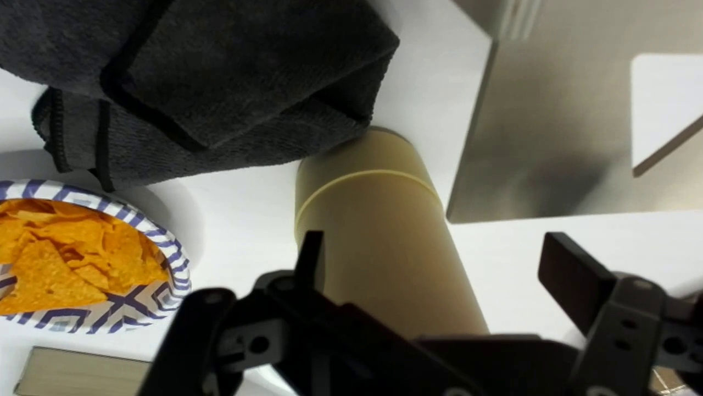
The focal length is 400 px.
Straight-line distance, pixel column 343, row 17 to the chip bowl @ column 175, row 264: 7.5 inches.
The camera is separated from the chip bowl @ column 175, row 264 by 10.7 inches.
Seen from the camera, pixel column 654, row 27 lies at a depth of 9.4 inches.
The distance from the camera to pixel column 368, row 140 is 9.7 inches.
